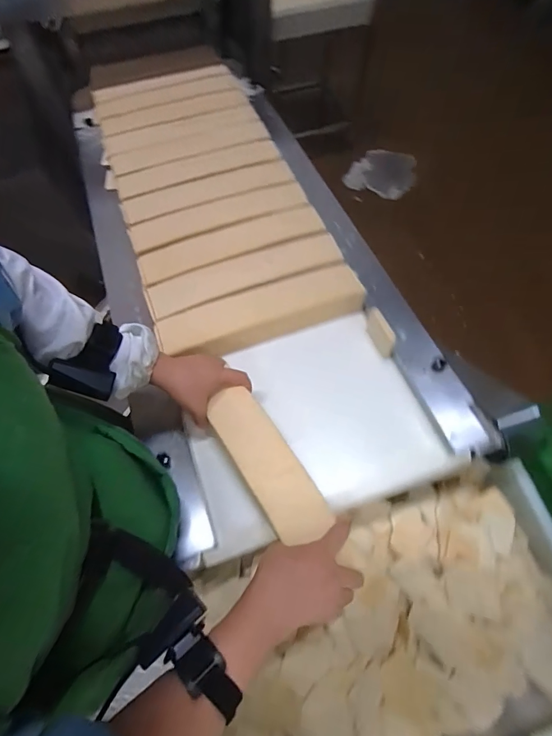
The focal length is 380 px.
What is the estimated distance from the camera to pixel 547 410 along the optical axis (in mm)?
665

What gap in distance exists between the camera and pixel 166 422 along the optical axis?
657 mm

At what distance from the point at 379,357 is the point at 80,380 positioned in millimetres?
473

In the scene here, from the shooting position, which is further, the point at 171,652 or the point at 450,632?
the point at 450,632

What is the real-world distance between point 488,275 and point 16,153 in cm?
267.3

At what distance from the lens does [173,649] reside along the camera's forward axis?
35.6cm

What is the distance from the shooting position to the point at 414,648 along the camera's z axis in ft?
2.062

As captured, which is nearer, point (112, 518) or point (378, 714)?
point (112, 518)

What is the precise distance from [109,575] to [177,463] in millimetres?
227

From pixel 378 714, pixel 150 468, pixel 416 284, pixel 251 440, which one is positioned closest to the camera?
pixel 150 468

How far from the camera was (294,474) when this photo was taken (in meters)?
0.508

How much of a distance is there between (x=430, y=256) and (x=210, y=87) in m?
1.404

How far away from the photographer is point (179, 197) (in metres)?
0.858

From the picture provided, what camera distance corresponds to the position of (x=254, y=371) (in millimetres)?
688

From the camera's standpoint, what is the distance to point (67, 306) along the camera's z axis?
445 millimetres

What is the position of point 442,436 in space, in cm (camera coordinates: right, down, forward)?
(26.6, 10.9, 60.1)

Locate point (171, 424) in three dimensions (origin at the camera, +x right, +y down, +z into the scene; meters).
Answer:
(-0.183, 0.100, 0.659)

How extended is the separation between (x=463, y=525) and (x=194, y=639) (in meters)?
0.506

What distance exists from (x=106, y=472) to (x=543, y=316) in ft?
7.243

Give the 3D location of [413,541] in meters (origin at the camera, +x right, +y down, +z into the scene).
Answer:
(0.245, 0.310, 0.674)

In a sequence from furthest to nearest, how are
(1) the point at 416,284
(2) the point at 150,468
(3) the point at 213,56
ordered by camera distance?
(1) the point at 416,284 > (3) the point at 213,56 > (2) the point at 150,468

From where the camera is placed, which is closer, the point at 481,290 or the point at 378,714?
the point at 378,714

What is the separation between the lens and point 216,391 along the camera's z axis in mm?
566
